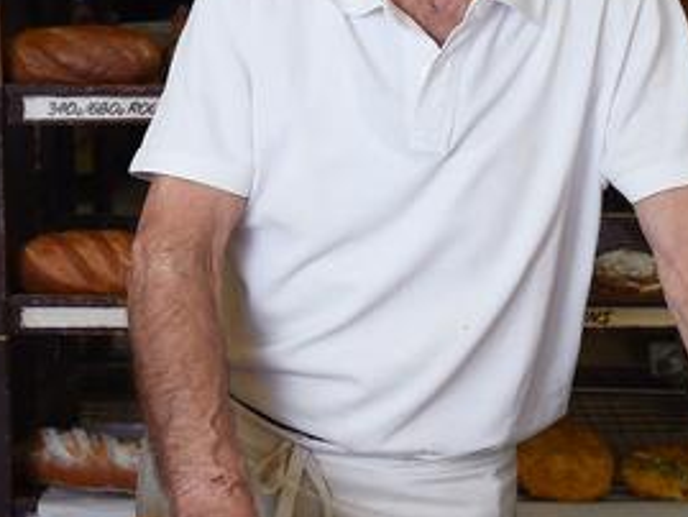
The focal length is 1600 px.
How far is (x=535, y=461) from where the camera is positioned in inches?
117

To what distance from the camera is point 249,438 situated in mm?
1839

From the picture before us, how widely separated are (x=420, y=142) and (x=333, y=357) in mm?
258

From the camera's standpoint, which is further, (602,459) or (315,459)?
(602,459)

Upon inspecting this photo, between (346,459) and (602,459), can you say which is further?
(602,459)

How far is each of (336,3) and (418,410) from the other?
1.51 ft

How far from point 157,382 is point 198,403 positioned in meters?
0.06

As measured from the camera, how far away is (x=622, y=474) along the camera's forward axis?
303 centimetres

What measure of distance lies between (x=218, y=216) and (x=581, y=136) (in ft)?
1.36

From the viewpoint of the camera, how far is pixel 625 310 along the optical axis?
2.78 metres

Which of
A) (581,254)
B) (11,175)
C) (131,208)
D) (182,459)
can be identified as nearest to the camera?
(182,459)

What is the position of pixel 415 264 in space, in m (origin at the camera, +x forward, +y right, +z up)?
(1.76, 0.08, -0.01)

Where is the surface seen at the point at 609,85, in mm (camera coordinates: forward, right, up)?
(1798, 295, 193)

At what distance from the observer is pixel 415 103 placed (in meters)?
1.75

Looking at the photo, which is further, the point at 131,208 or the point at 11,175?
the point at 131,208

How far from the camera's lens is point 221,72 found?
5.80 ft

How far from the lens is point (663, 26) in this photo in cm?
180

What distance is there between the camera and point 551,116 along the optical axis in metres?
1.79

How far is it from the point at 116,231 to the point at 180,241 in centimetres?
115

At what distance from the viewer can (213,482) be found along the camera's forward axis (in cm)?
154

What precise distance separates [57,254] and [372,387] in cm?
115

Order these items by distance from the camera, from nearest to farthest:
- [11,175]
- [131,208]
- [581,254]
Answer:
[581,254] < [11,175] < [131,208]

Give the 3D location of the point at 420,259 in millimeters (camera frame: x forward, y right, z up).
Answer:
(1765, 84, -1)
